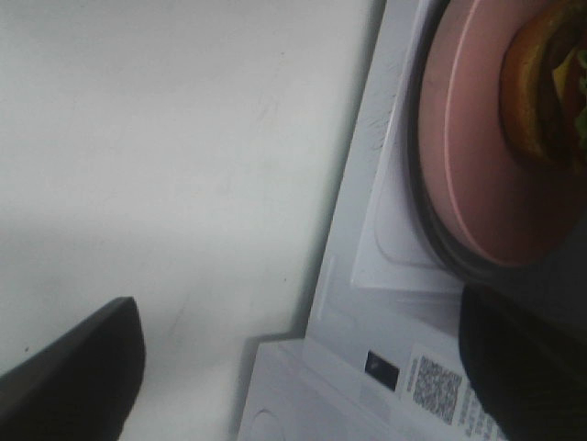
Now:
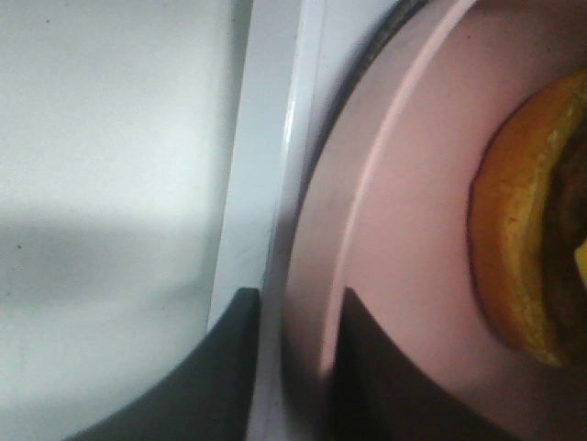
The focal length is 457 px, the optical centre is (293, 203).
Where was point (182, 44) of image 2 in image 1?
out of view
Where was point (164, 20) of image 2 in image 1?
out of view
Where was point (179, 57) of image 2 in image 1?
out of view
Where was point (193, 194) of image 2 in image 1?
[355, 49]
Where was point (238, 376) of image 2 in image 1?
on the gripper
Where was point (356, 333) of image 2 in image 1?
on the gripper
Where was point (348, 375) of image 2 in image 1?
on the gripper
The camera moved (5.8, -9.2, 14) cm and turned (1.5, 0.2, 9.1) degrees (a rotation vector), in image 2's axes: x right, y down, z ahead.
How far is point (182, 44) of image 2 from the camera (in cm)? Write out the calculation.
Same point in image 1: out of view, so can't triangulate
Depth by eye: about 15.0 cm
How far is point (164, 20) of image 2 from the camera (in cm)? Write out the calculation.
Same point in image 1: out of view, so can't triangulate
Depth by eye: about 14.6 cm
